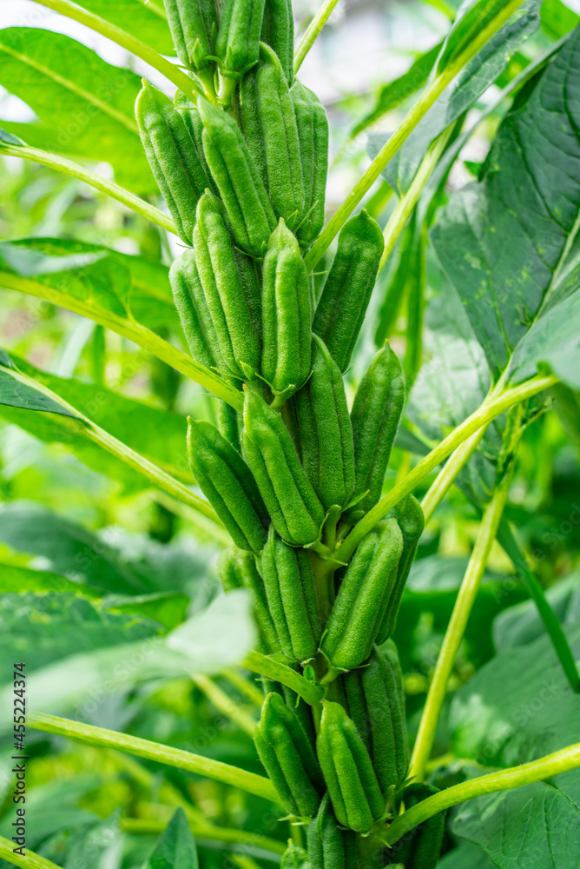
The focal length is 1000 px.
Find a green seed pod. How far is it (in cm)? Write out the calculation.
Pixel: (228, 289)
Opposite edges: (206, 192), (249, 376)
Apparent size = sqrt((249 - 206)^2 + (376 - 192)^2) = 189 px
Actual size: about 2.9 cm
Depth = focal length * actual size / apparent size = 1000 * 2.9 / 189 = 15.3 cm
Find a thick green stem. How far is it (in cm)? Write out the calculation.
Pixel: (456, 630)
Opposite edges: (411, 776), (508, 474)
Apparent size = sqrt((508 - 411)^2 + (776 - 474)^2) = 317 px
Actual size: about 5.7 cm
Depth = focal length * actual size / apparent size = 1000 * 5.7 / 317 = 18.0 cm
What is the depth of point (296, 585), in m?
0.152
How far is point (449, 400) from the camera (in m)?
0.207
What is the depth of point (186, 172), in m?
0.154
